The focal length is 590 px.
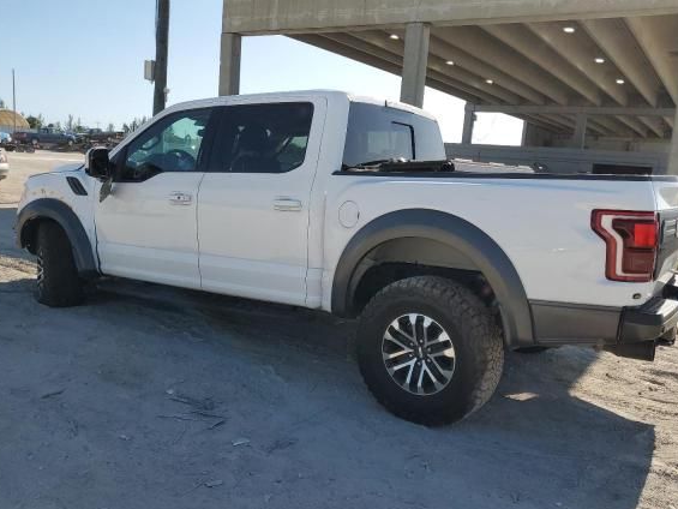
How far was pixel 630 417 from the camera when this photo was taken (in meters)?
3.85

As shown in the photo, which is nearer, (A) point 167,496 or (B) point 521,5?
(A) point 167,496

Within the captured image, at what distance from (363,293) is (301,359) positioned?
835 millimetres

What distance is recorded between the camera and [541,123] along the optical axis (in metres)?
36.1

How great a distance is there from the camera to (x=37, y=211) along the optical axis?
537 centimetres

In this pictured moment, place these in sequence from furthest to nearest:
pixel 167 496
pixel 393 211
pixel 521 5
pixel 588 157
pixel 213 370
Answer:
pixel 588 157 > pixel 521 5 > pixel 213 370 > pixel 393 211 > pixel 167 496

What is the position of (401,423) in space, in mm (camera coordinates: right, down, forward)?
(373, 1006, 3547)

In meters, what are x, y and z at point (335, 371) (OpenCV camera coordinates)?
(-0.03, 0.85, 4.34)

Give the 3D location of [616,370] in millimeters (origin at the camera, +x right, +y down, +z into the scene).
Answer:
(2238, 935, 4770)

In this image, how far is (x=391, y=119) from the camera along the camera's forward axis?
4543mm

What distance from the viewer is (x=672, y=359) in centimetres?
509

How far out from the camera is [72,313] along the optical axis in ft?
17.5

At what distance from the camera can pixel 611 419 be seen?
3.81 metres

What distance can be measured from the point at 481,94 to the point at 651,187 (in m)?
24.1

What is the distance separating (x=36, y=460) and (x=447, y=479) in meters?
2.02

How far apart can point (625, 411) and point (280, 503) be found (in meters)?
2.52

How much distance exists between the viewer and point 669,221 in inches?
122

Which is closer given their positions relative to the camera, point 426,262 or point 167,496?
point 167,496

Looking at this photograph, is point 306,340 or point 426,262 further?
point 306,340

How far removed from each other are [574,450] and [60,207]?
14.9 feet

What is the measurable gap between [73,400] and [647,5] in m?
9.88

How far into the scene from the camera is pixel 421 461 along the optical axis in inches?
123

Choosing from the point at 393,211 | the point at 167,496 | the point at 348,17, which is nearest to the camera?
the point at 167,496
